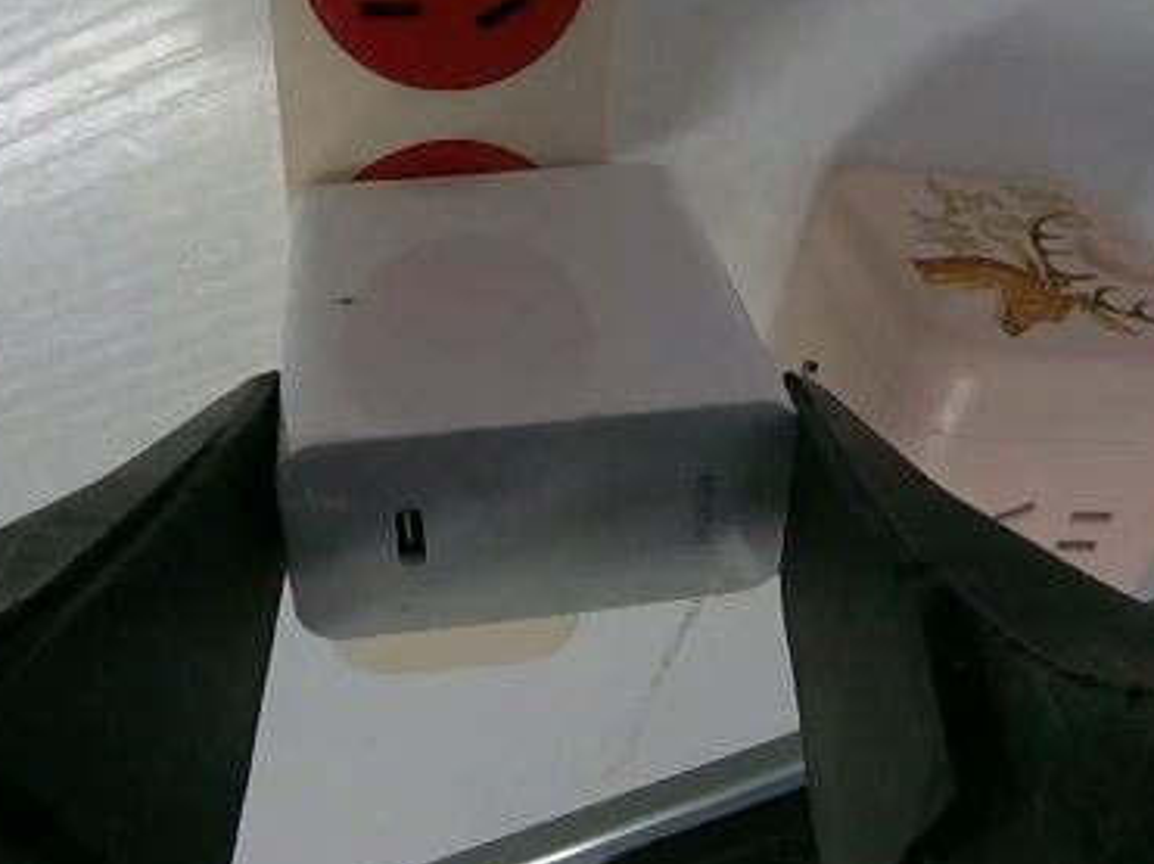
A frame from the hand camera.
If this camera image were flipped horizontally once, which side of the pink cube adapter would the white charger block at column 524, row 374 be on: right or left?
right
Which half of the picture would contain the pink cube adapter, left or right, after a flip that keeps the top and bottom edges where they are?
left
